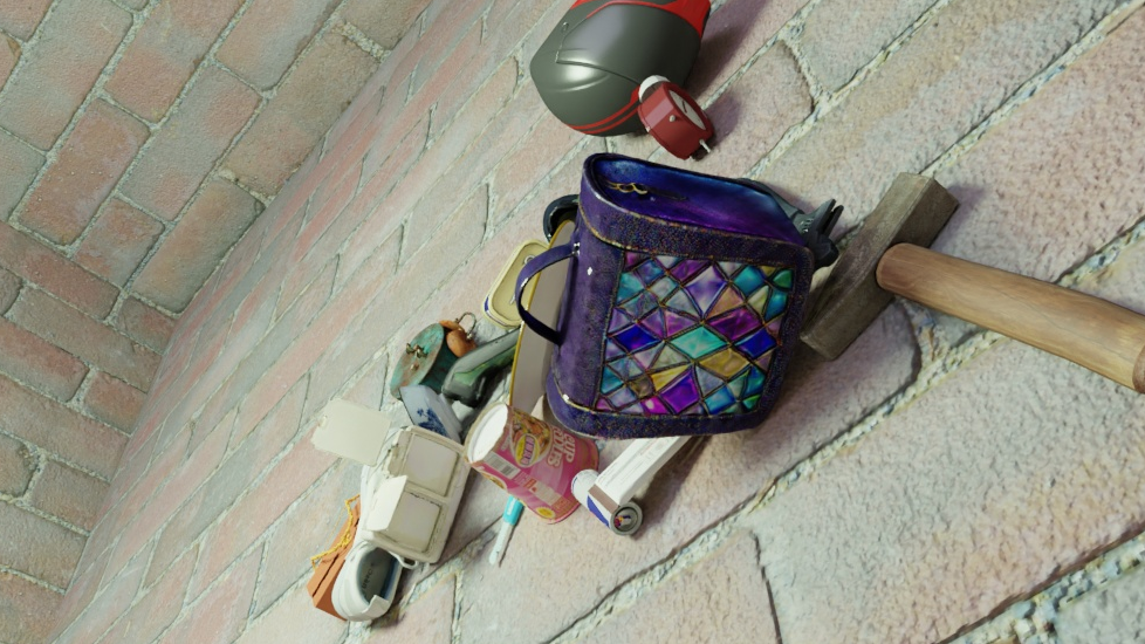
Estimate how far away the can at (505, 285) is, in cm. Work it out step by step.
Edges: (535, 239), (496, 324)
Physical span across the line of sight: about 11.7 cm
Apparent span = sqrt((535 - 496)^2 + (324 - 239)^2) = 94 px
Focal length: about 1070 px
Depth = focal length * physical span / apparent span = 1070 * 11.7 / 94 = 133.2 cm
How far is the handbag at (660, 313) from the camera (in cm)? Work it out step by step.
Edges: (526, 263), (828, 263)
Physical span across the line of sight: about 24.6 cm
Apparent span = 828 - 526 = 302 px
Depth = focal length * physical span / apparent span = 1070 * 24.6 / 302 = 87.2 cm
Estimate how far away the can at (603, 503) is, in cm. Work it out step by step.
Edges: (573, 477), (639, 528)
Physical span across the line of sight: about 7.7 cm
Apparent span = sqrt((639 - 573)^2 + (528 - 477)^2) = 83 px
Depth = focal length * physical span / apparent span = 1070 * 7.7 / 83 = 99.3 cm
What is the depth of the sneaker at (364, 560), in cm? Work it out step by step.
Edges: (375, 468), (340, 615)
Physical span across the line of sight: about 18.1 cm
Apparent span = sqrt((375 - 340)^2 + (615 - 468)^2) = 151 px
Depth = focal length * physical span / apparent span = 1070 * 18.1 / 151 = 128.3 cm
